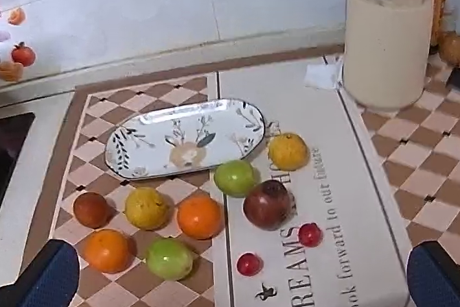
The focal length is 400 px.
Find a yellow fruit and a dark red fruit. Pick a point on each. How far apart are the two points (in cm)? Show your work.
Yellow fruit: pixel (148, 208), depth ~ 54.2 cm
Dark red fruit: pixel (267, 204), depth ~ 51.8 cm
Difference in the image plane ~ 16.6 cm
Depth difference = 54.2 - 51.8 = 2.4 cm
Distance = sqrt(difference in the image plane**2 + depth difference**2) = sqrt(16.6**2 + 2.4**2) = 16.8 cm
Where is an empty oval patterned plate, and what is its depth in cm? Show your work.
Position in the image: (238, 117)
Edges: (105, 152), (265, 126)
Apparent size = sqrt((265 - 105)**2 + (152 - 126)**2) = 162 px
Real size ~ 28.0 cm
Depth = focal length * real size / apparent size = 400 * 28.0 / 162 = 69.1 cm
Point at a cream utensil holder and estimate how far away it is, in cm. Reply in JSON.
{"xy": [387, 52], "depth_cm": 60.5}
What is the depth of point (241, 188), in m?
0.569
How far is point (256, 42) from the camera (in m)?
0.837
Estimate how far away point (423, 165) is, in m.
0.586
